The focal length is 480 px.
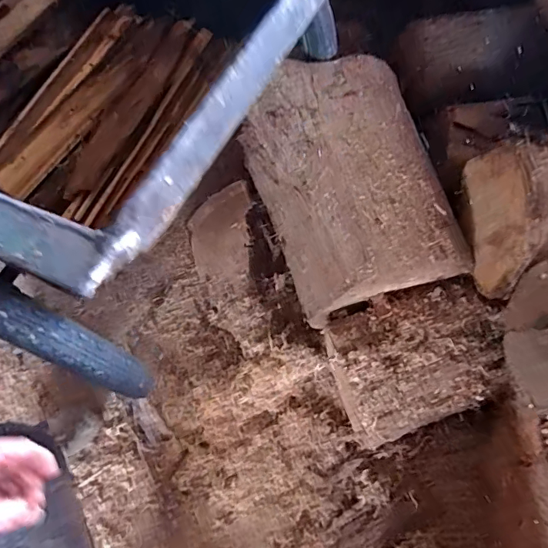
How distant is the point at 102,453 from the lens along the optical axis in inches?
43.70

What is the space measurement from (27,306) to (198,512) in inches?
26.59

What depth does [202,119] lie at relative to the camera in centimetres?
33.8

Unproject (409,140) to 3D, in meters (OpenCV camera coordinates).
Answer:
(0.279, -0.276, 0.982)

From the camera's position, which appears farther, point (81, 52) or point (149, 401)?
point (149, 401)

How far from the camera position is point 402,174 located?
940mm

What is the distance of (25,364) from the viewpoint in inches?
47.14

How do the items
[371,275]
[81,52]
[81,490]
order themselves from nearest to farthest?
[371,275]
[81,52]
[81,490]

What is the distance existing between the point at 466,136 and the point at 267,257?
57.7 cm

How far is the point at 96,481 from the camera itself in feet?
3.574

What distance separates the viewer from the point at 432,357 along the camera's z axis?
913mm

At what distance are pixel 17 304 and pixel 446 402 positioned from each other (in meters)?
0.749

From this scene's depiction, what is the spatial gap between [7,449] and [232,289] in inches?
32.86

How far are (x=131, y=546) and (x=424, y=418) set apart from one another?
699 mm

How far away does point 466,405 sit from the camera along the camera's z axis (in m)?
0.904

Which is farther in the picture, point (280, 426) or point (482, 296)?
point (280, 426)

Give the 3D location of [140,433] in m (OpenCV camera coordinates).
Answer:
(-0.313, 0.374, 1.113)

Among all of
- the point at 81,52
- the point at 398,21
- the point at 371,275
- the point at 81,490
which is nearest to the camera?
the point at 371,275

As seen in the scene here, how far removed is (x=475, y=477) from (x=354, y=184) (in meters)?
0.664

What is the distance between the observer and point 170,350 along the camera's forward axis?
1.195 metres

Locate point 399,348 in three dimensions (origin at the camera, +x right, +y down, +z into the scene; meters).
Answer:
(0.241, 0.142, 0.912)

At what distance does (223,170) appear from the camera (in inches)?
50.87

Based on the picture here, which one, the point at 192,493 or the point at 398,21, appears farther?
the point at 398,21
